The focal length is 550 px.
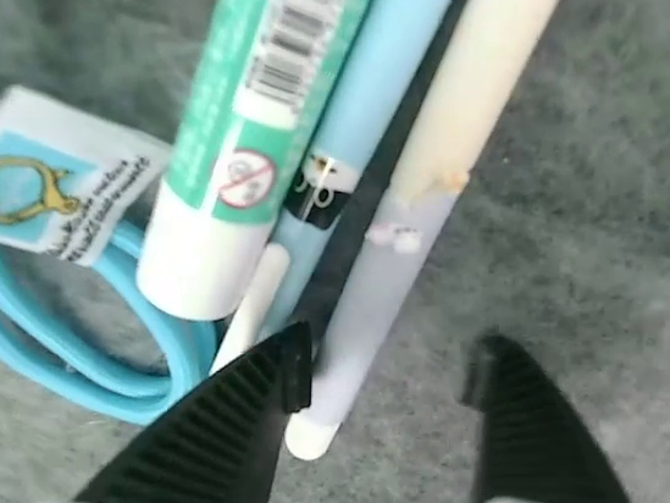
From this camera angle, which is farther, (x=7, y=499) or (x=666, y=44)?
(x=7, y=499)

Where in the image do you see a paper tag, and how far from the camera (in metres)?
(51, 182), 0.101 metres

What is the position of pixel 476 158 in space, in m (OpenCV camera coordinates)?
(0.026, -0.017, 0.098)

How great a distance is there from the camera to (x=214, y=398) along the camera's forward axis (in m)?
0.100

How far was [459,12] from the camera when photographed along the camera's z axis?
3.56 inches

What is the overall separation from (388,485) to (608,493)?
0.263 ft

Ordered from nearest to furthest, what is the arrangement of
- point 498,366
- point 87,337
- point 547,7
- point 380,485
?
point 547,7 < point 498,366 < point 87,337 < point 380,485

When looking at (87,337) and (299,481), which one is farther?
(299,481)

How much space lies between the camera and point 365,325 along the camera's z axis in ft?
0.379

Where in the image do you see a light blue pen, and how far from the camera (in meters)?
(380, 98), 0.091 meters

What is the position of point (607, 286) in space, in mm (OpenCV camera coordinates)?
(57, 7, 114)

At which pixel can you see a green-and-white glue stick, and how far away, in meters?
[264,122], 0.087 meters

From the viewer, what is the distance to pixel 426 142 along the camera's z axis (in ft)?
0.315

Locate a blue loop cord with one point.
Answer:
(26, 330)

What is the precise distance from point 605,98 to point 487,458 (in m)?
0.065

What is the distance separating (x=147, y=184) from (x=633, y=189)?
0.093 meters

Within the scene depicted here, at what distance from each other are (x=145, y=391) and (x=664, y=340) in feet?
0.393

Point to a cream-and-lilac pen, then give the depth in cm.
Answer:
(441, 159), 9.6 cm

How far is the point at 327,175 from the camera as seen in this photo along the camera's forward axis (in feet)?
0.319

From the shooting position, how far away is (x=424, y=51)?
0.091m

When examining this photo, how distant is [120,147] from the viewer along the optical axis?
0.103 m

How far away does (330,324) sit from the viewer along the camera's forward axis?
0.121 m
